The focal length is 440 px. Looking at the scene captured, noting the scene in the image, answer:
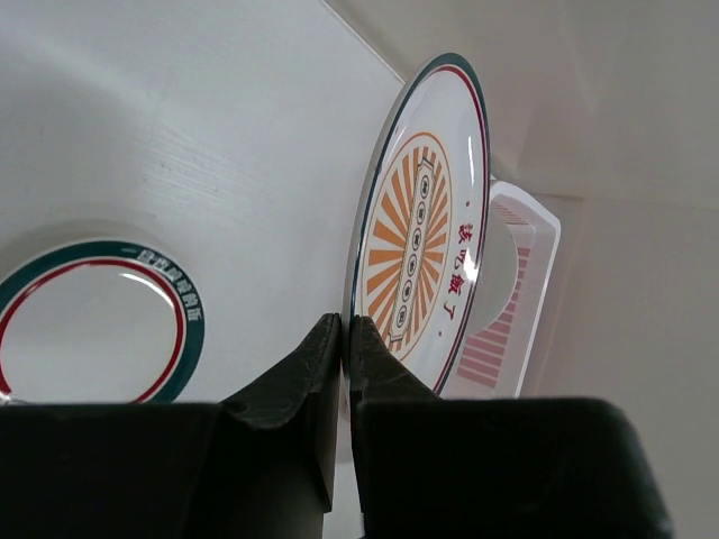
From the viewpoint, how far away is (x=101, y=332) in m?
0.364

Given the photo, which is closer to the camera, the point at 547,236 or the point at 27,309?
the point at 27,309

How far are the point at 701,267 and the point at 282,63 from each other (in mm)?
755

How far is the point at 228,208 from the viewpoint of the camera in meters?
0.435

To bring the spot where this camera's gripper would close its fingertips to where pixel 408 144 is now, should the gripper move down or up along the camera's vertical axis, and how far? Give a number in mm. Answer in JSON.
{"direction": "up", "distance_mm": 69}

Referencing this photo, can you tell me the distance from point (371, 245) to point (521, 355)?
2.188 ft

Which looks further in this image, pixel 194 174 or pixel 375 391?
pixel 194 174

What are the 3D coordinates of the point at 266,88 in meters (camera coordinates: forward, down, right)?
(0.440, -0.189, -0.097)

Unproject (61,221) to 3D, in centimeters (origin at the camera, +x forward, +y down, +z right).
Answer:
(32.9, -4.1, -22.8)

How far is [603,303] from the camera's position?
829 mm

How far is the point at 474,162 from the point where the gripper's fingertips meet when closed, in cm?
14.4

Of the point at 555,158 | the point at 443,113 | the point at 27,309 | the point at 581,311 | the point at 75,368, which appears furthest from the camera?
the point at 581,311

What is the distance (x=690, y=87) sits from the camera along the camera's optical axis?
0.452 metres

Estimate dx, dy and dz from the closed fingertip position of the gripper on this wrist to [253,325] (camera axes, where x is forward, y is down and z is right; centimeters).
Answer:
(33.8, 3.8, -11.6)

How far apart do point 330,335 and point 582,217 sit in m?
0.895

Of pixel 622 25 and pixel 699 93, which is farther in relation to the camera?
pixel 699 93

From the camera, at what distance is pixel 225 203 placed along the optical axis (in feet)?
1.413

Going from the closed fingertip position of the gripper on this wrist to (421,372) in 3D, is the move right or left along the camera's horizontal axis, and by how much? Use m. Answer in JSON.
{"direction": "right", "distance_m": 0.039}

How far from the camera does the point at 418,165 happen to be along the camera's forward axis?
193mm

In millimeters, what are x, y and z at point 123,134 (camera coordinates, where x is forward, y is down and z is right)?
(348, -113, -192)

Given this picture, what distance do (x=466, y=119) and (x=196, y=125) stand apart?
270mm

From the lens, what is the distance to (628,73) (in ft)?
1.502

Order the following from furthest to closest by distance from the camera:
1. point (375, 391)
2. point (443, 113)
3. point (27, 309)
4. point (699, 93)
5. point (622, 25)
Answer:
point (699, 93) > point (622, 25) > point (27, 309) > point (443, 113) > point (375, 391)

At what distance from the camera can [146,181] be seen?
0.370 metres

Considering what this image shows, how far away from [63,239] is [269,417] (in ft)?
1.134

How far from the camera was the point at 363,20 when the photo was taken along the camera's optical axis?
1.647ft

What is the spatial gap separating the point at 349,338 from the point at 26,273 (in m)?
0.300
